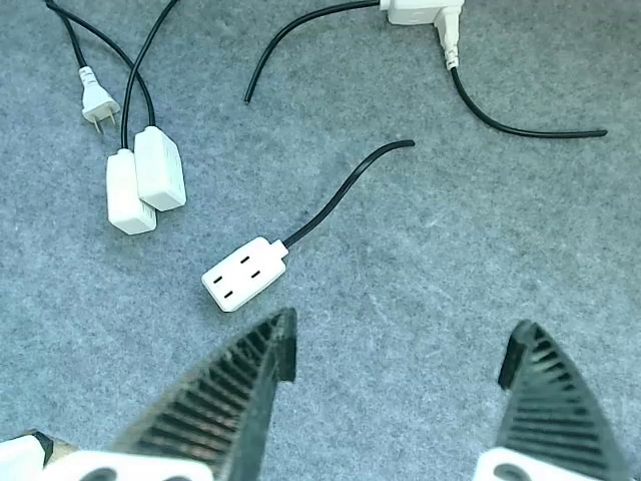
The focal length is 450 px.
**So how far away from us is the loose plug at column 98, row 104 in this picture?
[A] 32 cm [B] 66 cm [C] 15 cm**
A

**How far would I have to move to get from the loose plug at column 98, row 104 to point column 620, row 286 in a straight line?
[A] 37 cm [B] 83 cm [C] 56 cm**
A

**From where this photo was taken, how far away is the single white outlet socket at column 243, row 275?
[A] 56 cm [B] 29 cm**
B

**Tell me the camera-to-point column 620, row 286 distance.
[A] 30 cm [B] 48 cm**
A

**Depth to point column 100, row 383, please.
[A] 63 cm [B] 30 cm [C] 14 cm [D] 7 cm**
B

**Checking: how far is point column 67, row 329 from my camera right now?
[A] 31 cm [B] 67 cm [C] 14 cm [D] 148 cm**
A

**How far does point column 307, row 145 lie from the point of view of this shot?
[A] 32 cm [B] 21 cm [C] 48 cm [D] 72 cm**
A

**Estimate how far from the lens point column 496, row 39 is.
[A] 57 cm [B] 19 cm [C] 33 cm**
C

